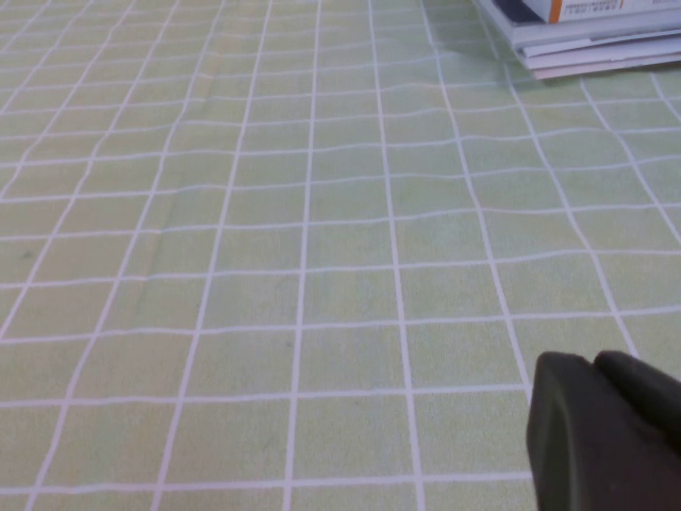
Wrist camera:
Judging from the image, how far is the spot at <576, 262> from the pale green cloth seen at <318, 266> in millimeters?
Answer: 125 millimeters.
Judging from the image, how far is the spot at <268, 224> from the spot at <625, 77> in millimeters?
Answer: 258 millimeters.
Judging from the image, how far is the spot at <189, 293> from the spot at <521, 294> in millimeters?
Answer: 164 millimeters.
